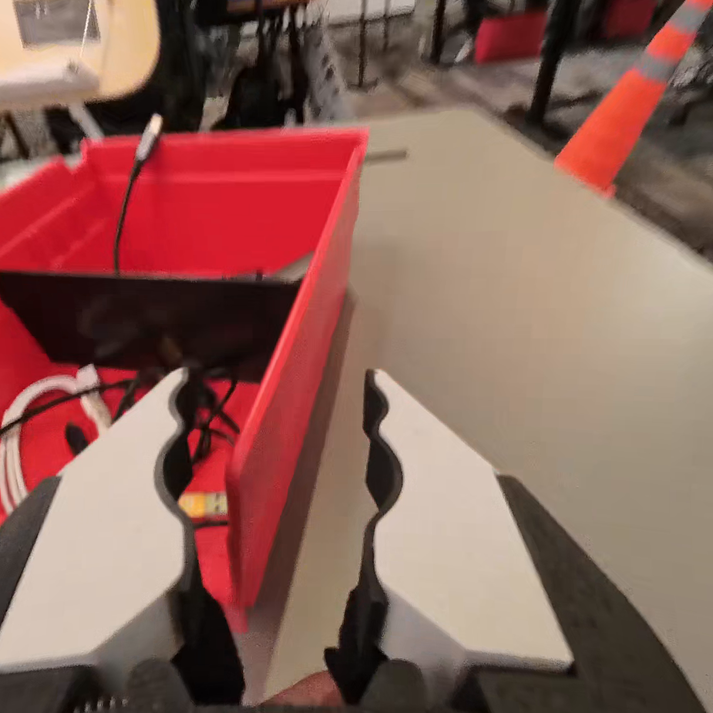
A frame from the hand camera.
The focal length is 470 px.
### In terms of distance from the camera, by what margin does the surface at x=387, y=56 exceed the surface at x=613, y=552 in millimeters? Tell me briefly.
Looks like 4444mm.

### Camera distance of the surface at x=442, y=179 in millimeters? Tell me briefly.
Looks like 547mm.

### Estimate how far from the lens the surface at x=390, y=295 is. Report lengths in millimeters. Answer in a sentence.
It's roughly 370mm from the lens.

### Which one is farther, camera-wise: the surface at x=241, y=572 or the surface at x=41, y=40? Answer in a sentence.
The surface at x=41, y=40, it's more distant.

